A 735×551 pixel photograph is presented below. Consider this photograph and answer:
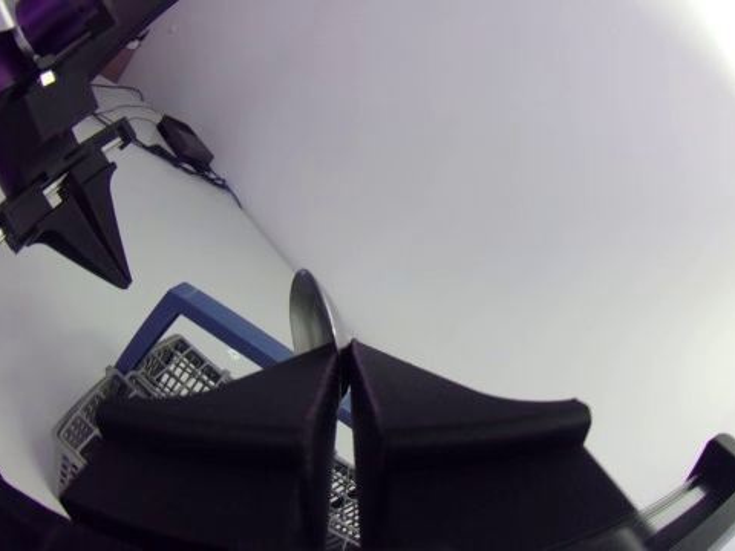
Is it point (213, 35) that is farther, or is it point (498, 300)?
point (213, 35)

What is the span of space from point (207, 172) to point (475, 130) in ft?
2.505

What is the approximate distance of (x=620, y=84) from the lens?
1.858 ft

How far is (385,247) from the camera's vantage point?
0.799 m

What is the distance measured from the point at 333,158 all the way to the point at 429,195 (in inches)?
10.72

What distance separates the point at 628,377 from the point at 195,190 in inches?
44.85

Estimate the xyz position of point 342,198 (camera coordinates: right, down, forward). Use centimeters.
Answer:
(-6.1, -19.0, 84.2)

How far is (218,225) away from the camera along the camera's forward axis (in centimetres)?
75.5

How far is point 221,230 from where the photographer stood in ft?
2.454

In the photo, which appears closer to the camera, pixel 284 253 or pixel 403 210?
pixel 403 210

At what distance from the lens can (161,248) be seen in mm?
517

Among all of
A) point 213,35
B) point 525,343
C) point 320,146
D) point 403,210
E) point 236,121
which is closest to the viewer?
point 525,343

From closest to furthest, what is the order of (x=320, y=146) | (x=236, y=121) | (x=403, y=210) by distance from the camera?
1. (x=403, y=210)
2. (x=320, y=146)
3. (x=236, y=121)

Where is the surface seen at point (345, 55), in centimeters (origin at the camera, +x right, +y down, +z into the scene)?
(-5.6, -62.3, 84.8)

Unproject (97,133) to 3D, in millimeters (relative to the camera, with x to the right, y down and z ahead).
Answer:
(-184, -95, 170)

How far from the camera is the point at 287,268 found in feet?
2.801

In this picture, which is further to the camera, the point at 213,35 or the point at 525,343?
the point at 213,35

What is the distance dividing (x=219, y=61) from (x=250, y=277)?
0.952 meters

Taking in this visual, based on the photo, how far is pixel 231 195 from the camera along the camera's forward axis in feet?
3.197

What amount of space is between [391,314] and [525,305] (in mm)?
302

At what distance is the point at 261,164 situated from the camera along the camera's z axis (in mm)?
941

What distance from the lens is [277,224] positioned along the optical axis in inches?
35.84

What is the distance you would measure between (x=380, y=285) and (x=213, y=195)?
521 millimetres
